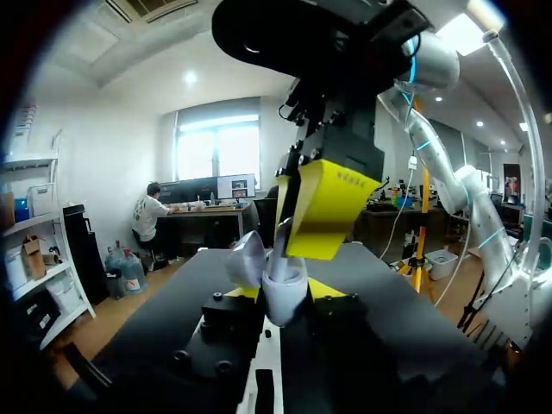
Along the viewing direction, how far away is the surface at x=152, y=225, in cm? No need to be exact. 186 cm
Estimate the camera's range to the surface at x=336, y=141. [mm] 53 mm
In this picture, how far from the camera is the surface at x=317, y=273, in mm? 499 mm
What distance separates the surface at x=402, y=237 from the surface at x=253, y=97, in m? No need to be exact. 2.95 m
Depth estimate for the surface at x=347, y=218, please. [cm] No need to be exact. 6 cm
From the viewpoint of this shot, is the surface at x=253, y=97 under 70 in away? no
